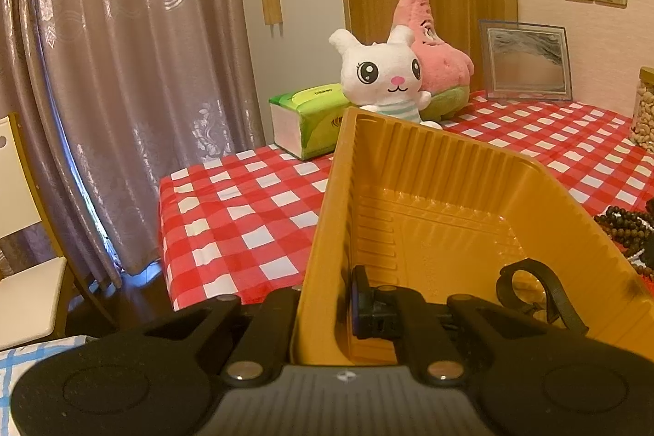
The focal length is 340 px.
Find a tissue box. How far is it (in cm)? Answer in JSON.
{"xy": [307, 117], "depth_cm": 44.9}
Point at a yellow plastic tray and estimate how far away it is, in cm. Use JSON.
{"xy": [435, 209], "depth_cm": 30.0}
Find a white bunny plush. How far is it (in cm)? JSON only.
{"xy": [381, 76], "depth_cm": 42.0}
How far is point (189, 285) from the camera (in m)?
0.268
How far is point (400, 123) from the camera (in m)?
0.295
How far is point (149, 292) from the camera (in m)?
1.263
